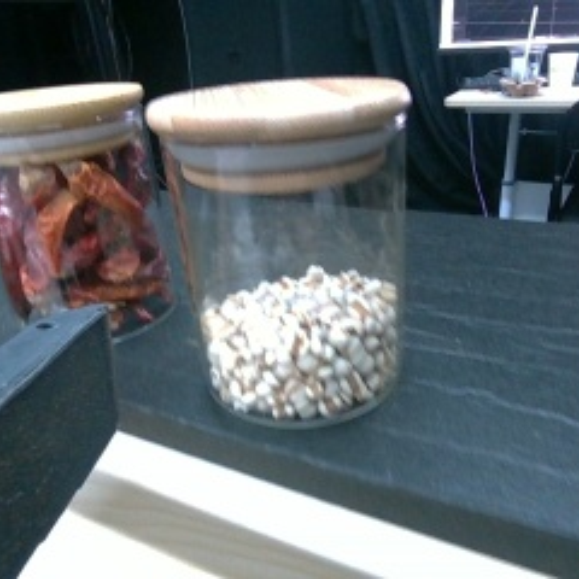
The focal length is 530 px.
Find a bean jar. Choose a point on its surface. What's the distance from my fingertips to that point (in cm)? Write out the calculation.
Where the fingertips would meet: pixel (356, 319), depth ~ 11.2 cm
Bean jar: pixel (293, 247), depth ~ 12.6 cm
Ahead = object depth - fingertip depth = 12.6 - 11.2 = 1.4 cm
Right of the fingertips ~ -1.4 cm
Down from the fingertips ~ -1.6 cm
Straight-line distance = sqrt(ahead**2 + right**2 + down**2) = sqrt(1.4**2 + (-1.4)**2 + (-1.6)**2) = 2.5 cm
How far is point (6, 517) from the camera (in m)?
0.061
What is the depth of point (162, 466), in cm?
43.2
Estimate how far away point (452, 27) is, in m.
1.668
